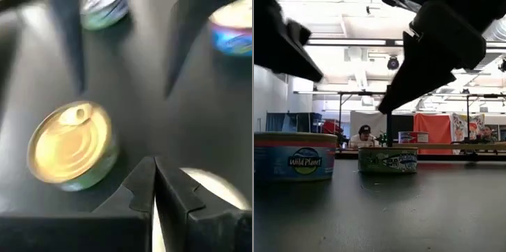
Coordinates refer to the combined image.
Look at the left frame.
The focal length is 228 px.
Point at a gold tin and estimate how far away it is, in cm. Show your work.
Pixel: (72, 144)
Edge pixels: (27, 162), (113, 134)
Apparent span = sqrt((113 - 27)^2 + (162 - 134)^2) = 90 px
Real span: about 9.2 cm
Depth = focal length * real span / apparent span = 228 * 9.2 / 90 = 23.3 cm
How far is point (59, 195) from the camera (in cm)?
23.1
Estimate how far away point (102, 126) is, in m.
0.218
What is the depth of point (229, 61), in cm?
25.5
